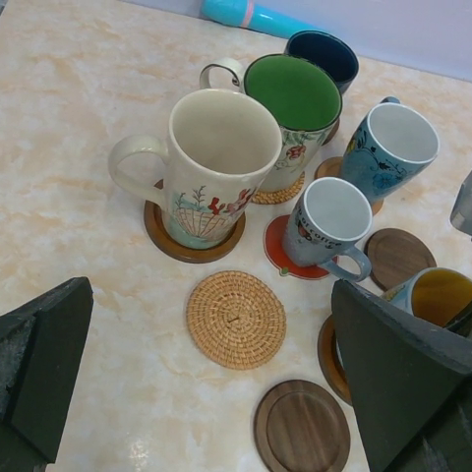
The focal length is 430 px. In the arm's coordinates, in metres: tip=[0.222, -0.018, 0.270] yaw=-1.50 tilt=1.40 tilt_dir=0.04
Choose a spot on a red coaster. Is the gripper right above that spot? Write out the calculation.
Red coaster: at (281, 251)
Where the gripper would land: (151, 404)
Error right in the image ~ 0.129 m
Error up in the image ~ 0.161 m
Image right, in the arm's axes = (cos(yaw), sin(yaw)) = (cos(-1.50), sin(-1.50)) = (0.071, -0.997)
Image up, in the arm's axes = (-sin(yaw), cos(yaw)) = (0.997, 0.071)
Move = error right * image right + error up * image up = 0.129 * (0.071, -0.997) + 0.161 * (0.997, 0.071) = (0.170, -0.117) m
Target = tip + move = (0.222, -0.018) + (0.170, -0.117) = (0.392, -0.135) m
Length of the move = sqrt(0.170**2 + (-0.117)**2) = 0.206 m
Lined up (within 0.02 m)? 0.206 >= 0.02, so no
